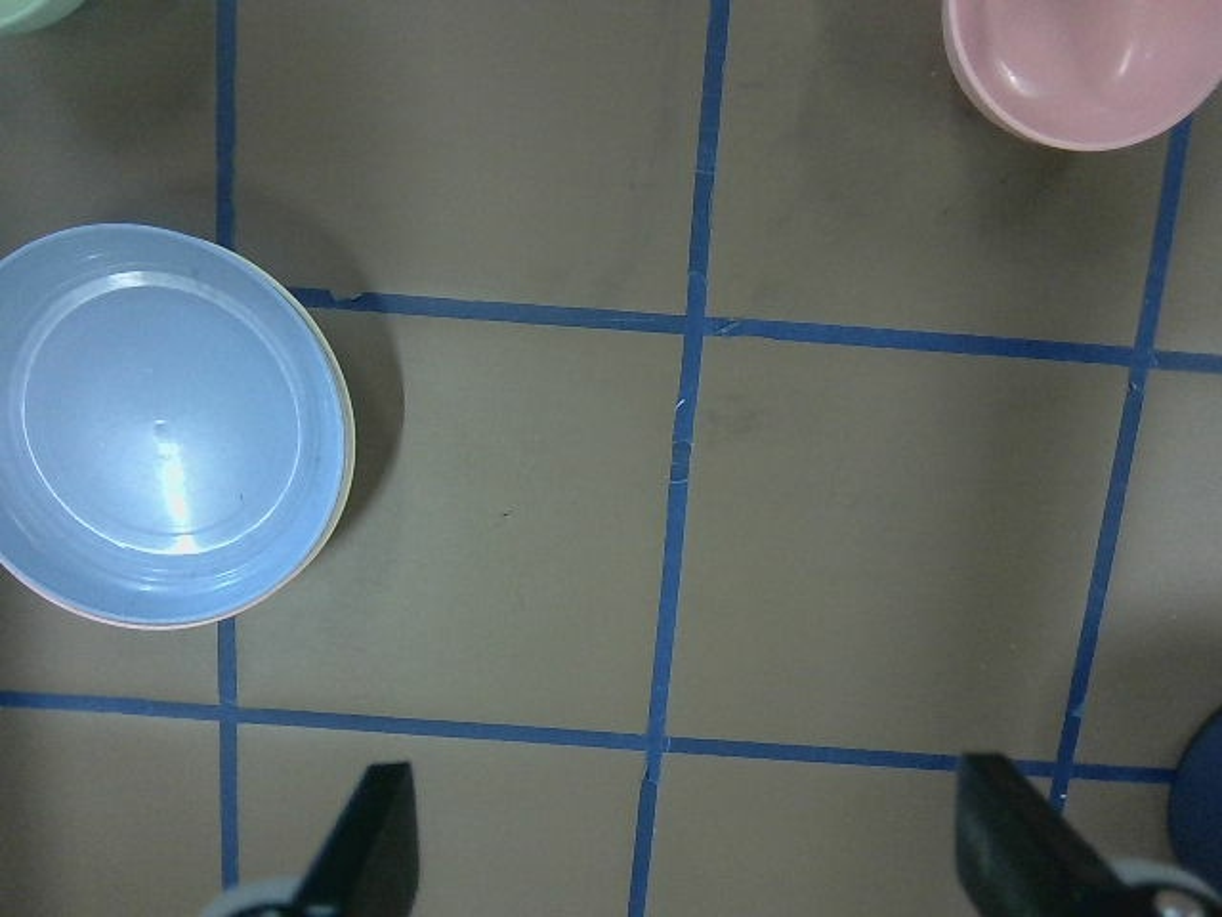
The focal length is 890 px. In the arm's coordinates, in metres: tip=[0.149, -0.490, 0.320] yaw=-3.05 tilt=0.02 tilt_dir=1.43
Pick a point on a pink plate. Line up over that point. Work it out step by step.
Pink plate: pixel (1075, 75)
Where the gripper would land: (640, 488)
Offset right in the image ≈ 0.216 m
Offset up in the image ≈ 0.205 m
Image right, in the arm's axes = (cos(yaw), sin(yaw)) = (cos(-3.05), sin(-3.05)) = (-0.996, -0.091)
Image up, in the arm's axes = (-sin(yaw), cos(yaw)) = (0.091, -0.996)
Move = offset right * image right + offset up * image up = 0.216 * (-0.996, -0.091) + 0.205 * (0.091, -0.996) = (-0.196, -0.224) m
Target = tip + move = (0.149, -0.490) + (-0.196, -0.224) = (-0.047, -0.714) m
Length of the move = sqrt((-0.196)^2 + (-0.224)^2) = 0.298 m
Already lined up (within 0.02 m)? 0.298 >= 0.02, so no
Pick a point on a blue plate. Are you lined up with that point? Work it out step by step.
Blue plate: pixel (176, 438)
Where the gripper would land: (640, 488)
Offset right in the image ≈ -0.248 m
Offset up in the image ≈ 0.033 m
Image right, in the arm's axes = (cos(yaw), sin(yaw)) = (cos(-3.05), sin(-3.05)) = (-0.996, -0.091)
Image up, in the arm's axes = (-sin(yaw), cos(yaw)) = (0.091, -0.996)
Move = offset right * image right + offset up * image up = -0.248 * (-0.996, -0.091) + 0.033 * (0.091, -0.996) = (0.250, -0.010) m
Target = tip + move = (0.149, -0.490) + (0.250, -0.010) = (0.399, -0.500) m
Length of the move = sqrt(0.250^2 + (-0.010)^2) = 0.250 m
Lined up (within 0.02 m)? 0.250 >= 0.02, so no
